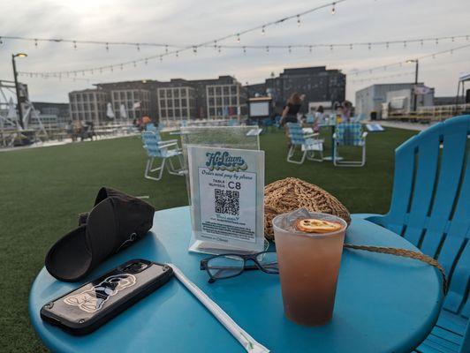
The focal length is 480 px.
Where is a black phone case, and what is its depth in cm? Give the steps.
Location: (104, 296)
Edges: (48, 322), (168, 266)
Span in pixels = √((168 − 48)² + (322 − 266)²) = 132 px
Actual span ≈ 15.5 cm
Depth = focal length × actual span / span in pixels = 480 × 15.5 / 132 = 56.4 cm
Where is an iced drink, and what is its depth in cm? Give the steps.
Location: (307, 266)
Edges: (305, 209), (311, 325)
Span in pixels = √((311 − 305)² + (325 − 209)²) = 116 px
Actual span ≈ 12.2 cm
Depth = focal length × actual span / span in pixels = 480 × 12.2 / 116 = 50.5 cm
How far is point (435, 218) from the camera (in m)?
0.973
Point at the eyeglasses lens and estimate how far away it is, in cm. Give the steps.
Location: (225, 266)
Edges: (208, 268), (244, 263)
Span in pixels = √((244 − 208)² + (268 − 263)²) = 36 px
Actual span ≈ 5.0 cm
Depth = focal length × actual span / span in pixels = 480 × 5.0 / 36 = 66.7 cm
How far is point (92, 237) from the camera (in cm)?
62.6
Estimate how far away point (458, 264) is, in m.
0.862
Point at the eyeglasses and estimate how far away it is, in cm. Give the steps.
Location: (238, 264)
Edges: (200, 268), (276, 260)
Span in pixels = √((276 − 200)² + (268 − 260)²) = 76 px
Actual span ≈ 10.4 cm
Depth = focal length × actual span / span in pixels = 480 × 10.4 / 76 = 65.7 cm
